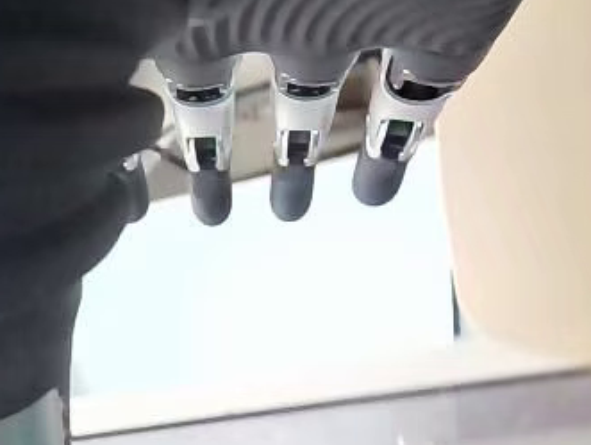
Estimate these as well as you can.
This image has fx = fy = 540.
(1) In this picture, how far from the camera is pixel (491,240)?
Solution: Its depth is about 45.9 centimetres.
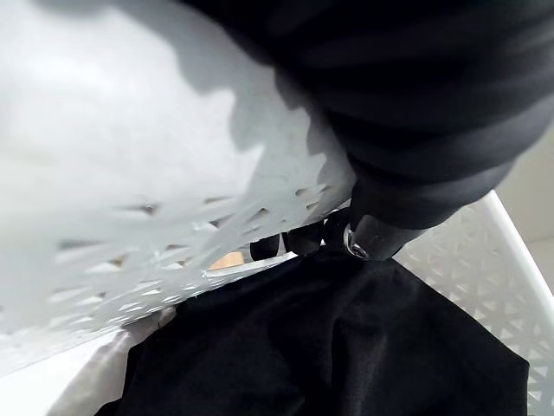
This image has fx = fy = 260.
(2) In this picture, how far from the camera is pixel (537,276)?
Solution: Its depth is about 14.7 centimetres.
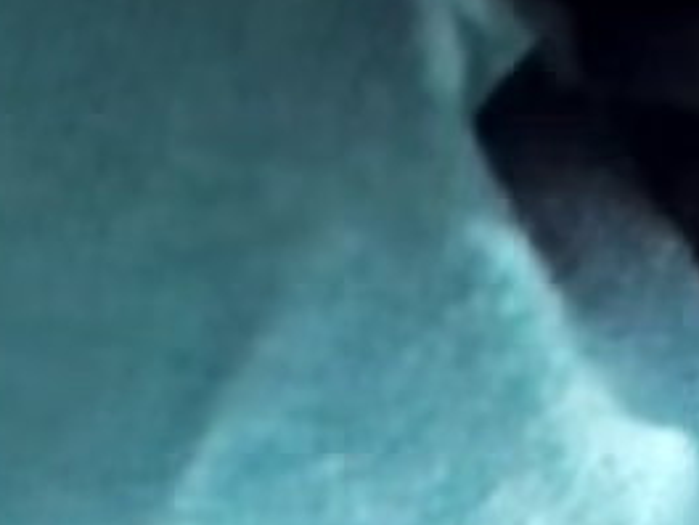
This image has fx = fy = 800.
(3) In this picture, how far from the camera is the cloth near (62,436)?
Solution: Its depth is about 5.5 centimetres.
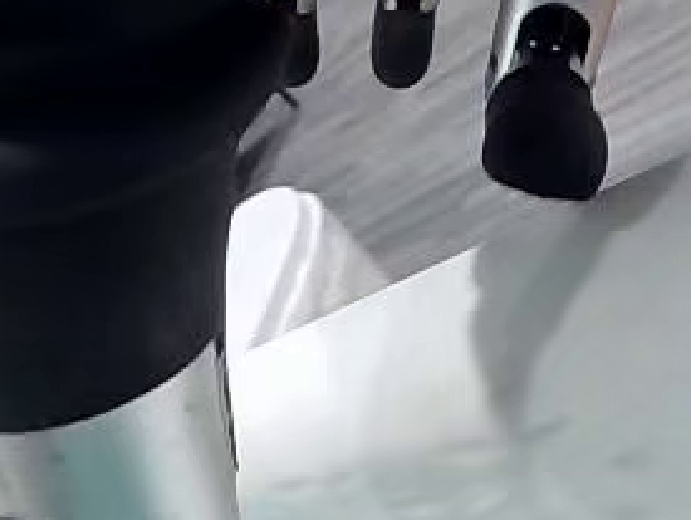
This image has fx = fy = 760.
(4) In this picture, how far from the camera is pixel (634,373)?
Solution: Its depth is about 9.7 centimetres.
